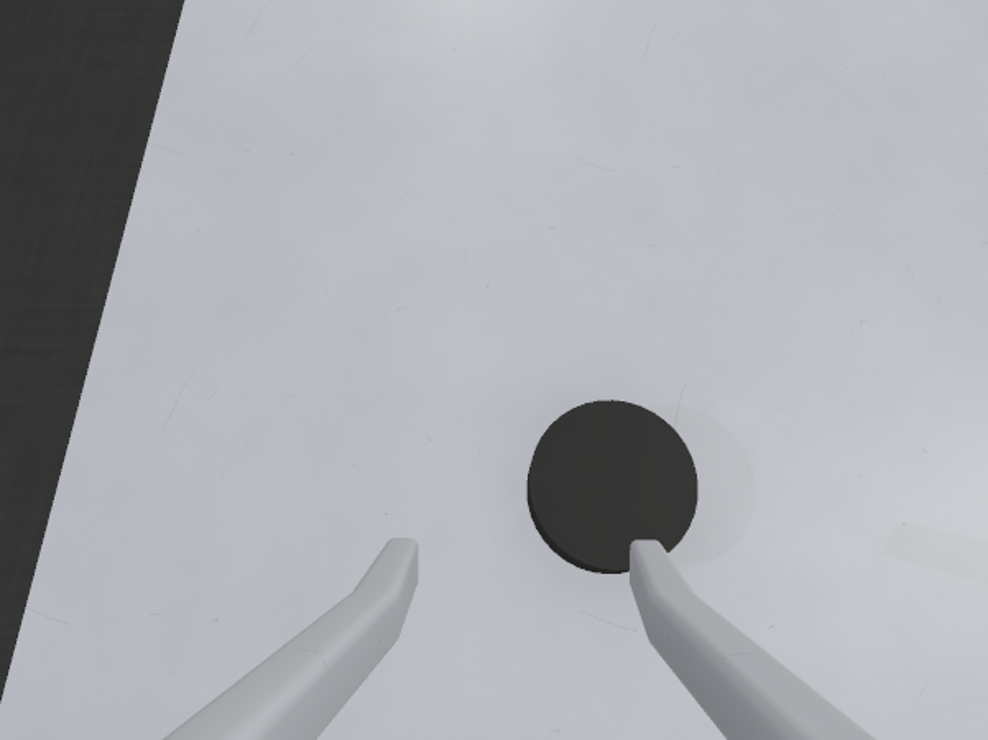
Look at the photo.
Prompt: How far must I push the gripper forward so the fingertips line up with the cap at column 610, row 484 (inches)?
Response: Roughly 3.5 inches ahead of the tips.

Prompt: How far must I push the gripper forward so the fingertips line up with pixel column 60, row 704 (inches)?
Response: Roughly 2.6 inches ahead of the tips.

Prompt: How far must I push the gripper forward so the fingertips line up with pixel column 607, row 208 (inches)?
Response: Roughly 6.3 inches ahead of the tips.

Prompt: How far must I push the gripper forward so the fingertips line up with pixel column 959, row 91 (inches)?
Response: Roughly 7.9 inches ahead of the tips.

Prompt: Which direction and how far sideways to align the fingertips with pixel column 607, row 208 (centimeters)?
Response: That's 3.3 centimeters to the right.

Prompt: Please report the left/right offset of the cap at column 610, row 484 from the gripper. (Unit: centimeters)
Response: Estimate: 2.7 centimeters to the right.

